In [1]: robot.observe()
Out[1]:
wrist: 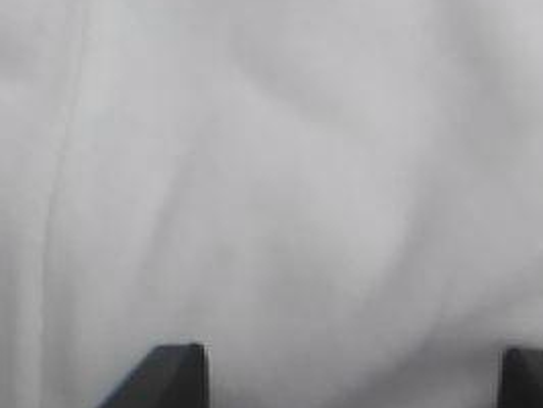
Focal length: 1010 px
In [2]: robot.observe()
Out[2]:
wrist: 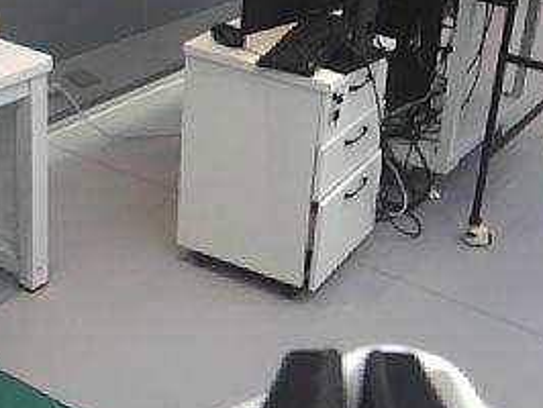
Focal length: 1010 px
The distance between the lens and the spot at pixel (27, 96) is 2390 millimeters.
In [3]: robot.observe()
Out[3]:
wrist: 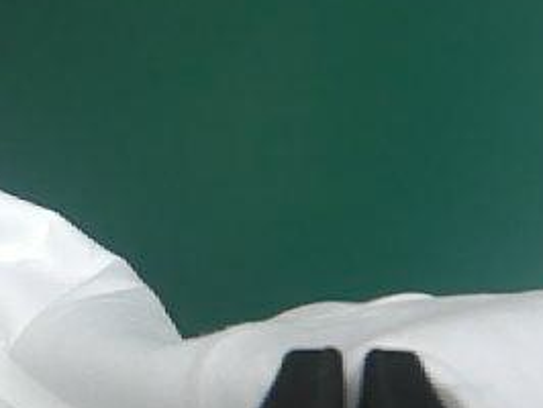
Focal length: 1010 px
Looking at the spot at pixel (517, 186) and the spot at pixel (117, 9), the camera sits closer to the spot at pixel (517, 186).
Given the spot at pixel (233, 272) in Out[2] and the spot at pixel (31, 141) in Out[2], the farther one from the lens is the spot at pixel (233, 272) in Out[2].
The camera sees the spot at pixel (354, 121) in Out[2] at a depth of 2637 millimeters.
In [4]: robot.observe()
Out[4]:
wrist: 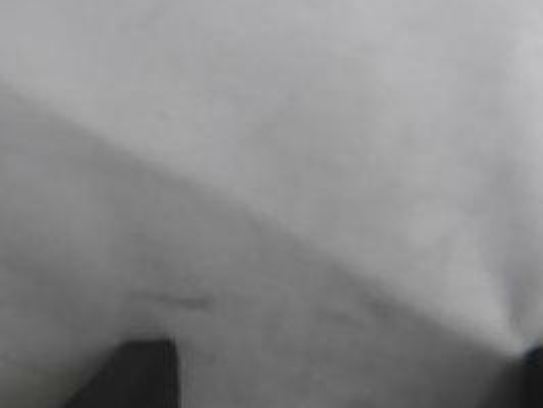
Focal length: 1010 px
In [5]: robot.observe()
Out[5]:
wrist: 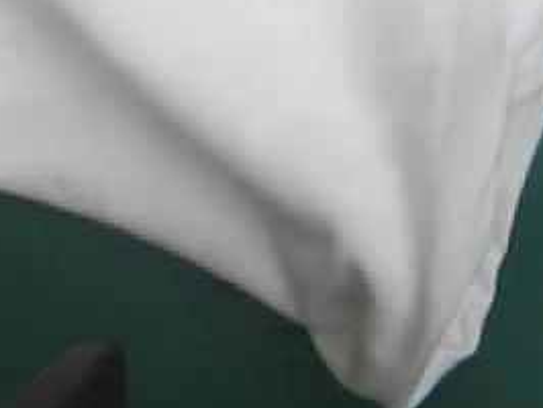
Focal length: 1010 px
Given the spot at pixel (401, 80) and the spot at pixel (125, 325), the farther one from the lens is the spot at pixel (125, 325).
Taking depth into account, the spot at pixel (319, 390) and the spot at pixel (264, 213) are 40 millimeters apart.
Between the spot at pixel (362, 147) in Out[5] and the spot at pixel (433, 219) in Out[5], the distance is 19 millimeters.
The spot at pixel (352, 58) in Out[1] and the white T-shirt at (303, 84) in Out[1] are 7 millimeters apart.
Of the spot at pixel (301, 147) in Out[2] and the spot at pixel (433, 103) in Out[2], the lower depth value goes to the spot at pixel (301, 147) in Out[2].
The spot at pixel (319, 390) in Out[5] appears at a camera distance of 208 millimeters.
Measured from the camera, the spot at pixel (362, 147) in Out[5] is 183 millimeters away.
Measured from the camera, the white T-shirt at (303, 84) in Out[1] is 134 millimeters away.
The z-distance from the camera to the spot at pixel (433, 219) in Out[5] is 177 millimeters.
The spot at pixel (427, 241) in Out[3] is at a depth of 409 millimeters.
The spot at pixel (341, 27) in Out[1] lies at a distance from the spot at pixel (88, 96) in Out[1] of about 36 millimeters.
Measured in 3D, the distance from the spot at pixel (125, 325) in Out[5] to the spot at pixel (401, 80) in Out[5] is 77 millimeters.
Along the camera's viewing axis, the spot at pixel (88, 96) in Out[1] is 139 millimeters out.
